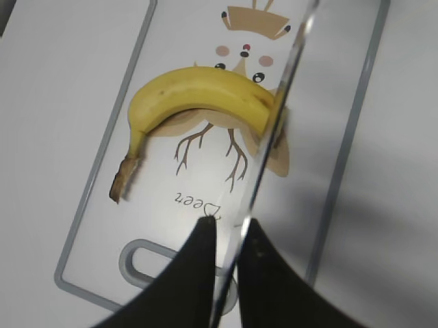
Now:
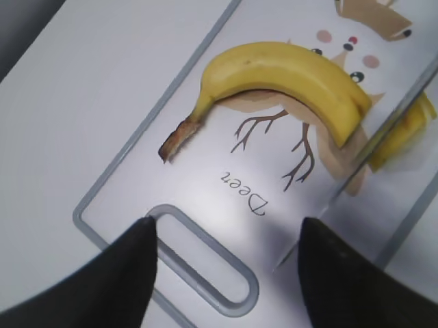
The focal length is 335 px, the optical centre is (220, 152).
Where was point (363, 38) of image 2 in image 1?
[254, 43]
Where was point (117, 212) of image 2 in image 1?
[91, 262]
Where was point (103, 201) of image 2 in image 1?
[75, 256]
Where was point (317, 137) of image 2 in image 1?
[242, 137]
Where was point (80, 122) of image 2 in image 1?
[32, 191]
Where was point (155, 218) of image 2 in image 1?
[129, 255]
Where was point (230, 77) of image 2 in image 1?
[152, 110]
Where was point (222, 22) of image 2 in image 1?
[133, 64]
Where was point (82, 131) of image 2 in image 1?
[36, 199]
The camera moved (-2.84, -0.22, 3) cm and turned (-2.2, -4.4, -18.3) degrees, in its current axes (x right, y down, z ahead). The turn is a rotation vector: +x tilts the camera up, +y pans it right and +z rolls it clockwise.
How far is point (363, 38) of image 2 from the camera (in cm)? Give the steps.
Match in image 1: (254, 43)
Lens distortion: small
Corrected for the turn = (254, 43) rotated by (2.2, 4.4, 18.3) degrees = (316, 48)
Parallax in x = 316 - 363 = -47 px
Pixels from centre = 316 - 220 = 96 px
Depth = (focal length * move right - pixels from centre * move ahead) / parallax = (335 * (-2.84) - 96 * 3) / (-47) = (-951.4 - 288) / (-47) = -1239.4 / (-47) = 26.4 cm
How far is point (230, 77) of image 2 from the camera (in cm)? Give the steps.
Match in image 1: (152, 110)
Lens distortion: small
Corrected for the turn = (152, 110) rotated by (2.2, 4.4, 18.3) degrees = (196, 82)
Parallax in x = 196 - 230 = -34 px
Pixels from centre = 196 - 220 = -24 px
Depth = (focal length * move right - pixels from centre * move ahead) / parallax = (335 * (-2.84) - (-24) * 3) / (-34) = (-951.4 - (-72)) / (-34) = -879.4 / (-34) = 25.9 cm
